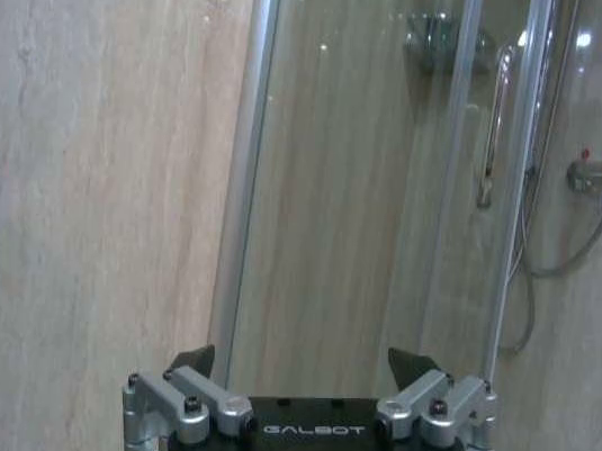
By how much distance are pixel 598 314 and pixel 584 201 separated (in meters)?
0.234

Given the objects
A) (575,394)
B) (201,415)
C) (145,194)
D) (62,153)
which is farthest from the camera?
(575,394)

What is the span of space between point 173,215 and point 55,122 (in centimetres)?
20.3

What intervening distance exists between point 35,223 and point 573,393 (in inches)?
50.59

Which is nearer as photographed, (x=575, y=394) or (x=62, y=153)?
(x=62, y=153)

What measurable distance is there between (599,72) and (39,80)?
132.9 cm

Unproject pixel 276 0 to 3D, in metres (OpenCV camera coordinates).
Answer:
(-0.046, -0.313, 0.687)

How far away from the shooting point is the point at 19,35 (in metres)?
0.423

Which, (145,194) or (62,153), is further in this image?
(145,194)

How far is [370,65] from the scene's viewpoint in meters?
0.579

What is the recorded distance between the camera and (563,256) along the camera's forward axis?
3.535ft

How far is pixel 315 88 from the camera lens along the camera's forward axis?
24.97 inches

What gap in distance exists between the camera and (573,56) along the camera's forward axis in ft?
3.635

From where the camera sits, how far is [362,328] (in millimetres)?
547

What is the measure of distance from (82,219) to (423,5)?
53.5cm

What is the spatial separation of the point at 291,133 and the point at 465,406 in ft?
1.804

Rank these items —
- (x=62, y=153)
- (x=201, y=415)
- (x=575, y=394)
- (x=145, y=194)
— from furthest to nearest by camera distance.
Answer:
(x=575, y=394)
(x=145, y=194)
(x=62, y=153)
(x=201, y=415)

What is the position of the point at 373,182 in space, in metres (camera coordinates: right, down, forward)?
(0.109, -0.048, 0.561)

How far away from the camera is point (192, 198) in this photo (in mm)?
639

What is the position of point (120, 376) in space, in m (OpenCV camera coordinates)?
(-0.290, 0.182, 0.577)

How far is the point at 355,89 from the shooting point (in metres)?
0.591

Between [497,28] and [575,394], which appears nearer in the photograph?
[497,28]

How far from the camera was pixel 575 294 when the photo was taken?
3.463 ft
